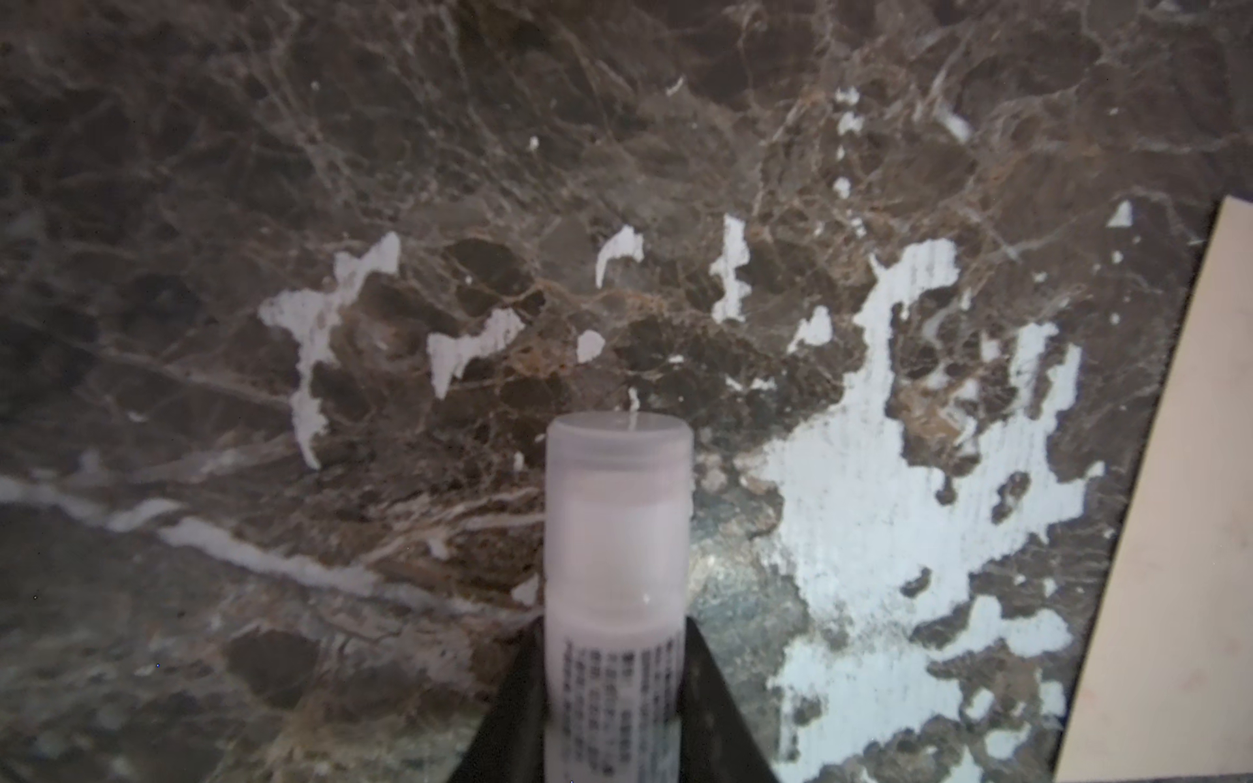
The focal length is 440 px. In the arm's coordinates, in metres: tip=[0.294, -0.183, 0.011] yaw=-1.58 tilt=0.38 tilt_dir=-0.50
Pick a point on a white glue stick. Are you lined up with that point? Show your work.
White glue stick: at (624, 629)
Spot straight below the gripper: (606, 644)
Error right in the picture ≈ -0.002 m
Error up in the picture ≈ 0.020 m
Picture right, in the arm's axes = (cos(yaw), sin(yaw)) = (cos(-1.58), sin(-1.58)) = (-0.009, -1.000)
Picture up, in the arm's axes = (-sin(yaw), cos(yaw)) = (1.000, -0.009)
Move = error right * picture right + error up * picture up = -0.002 * (-0.009, -1.000) + 0.020 * (1.000, -0.009) = (0.020, 0.002) m
New position = tip + move = (0.294, -0.183) + (0.020, 0.002) = (0.314, -0.181) m
Length of the move = sqrt(0.020^2 + 0.002^2) = 0.02010 m
Lined up (within 0.02 m)? 0.02010 >= 0.02, so no
